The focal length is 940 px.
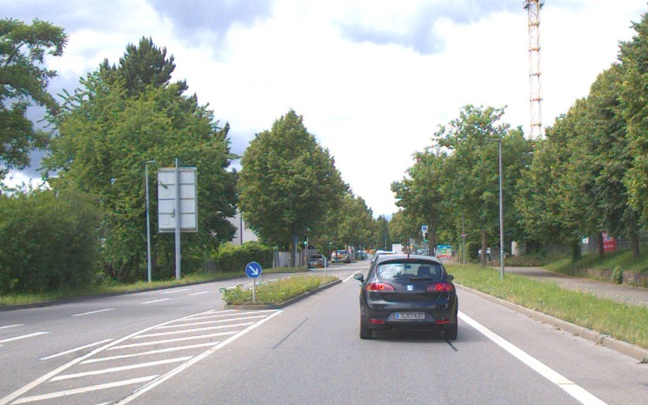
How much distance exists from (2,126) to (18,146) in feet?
5.97

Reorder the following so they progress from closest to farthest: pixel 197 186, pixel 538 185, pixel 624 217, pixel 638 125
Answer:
1. pixel 638 125
2. pixel 624 217
3. pixel 197 186
4. pixel 538 185

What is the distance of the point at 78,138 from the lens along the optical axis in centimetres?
5894

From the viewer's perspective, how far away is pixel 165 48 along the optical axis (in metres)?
67.3

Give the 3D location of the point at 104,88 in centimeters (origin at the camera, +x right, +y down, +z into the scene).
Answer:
(-1331, -655, 5866)

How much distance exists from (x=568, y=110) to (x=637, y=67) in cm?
1694

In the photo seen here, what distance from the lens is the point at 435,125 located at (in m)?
65.7

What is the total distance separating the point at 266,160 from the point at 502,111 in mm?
23279

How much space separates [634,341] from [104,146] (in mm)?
47061

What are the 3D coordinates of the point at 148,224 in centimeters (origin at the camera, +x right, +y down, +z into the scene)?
(-1064, 131, 5803)

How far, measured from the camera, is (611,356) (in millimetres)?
13145

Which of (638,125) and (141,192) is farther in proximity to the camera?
(141,192)

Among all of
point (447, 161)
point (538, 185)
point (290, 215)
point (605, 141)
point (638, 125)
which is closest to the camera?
point (638, 125)

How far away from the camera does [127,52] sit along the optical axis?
221ft

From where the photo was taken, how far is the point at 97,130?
59925 mm

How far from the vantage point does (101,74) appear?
2590 inches

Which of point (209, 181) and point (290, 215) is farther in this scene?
point (290, 215)

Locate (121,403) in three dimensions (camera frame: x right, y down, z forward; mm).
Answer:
(-1974, 1874, 9262)

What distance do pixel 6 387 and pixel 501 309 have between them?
51.0 feet

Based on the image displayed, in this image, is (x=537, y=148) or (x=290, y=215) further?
(x=290, y=215)

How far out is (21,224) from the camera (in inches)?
1249

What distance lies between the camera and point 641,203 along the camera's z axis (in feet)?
109

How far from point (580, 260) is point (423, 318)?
4983 cm
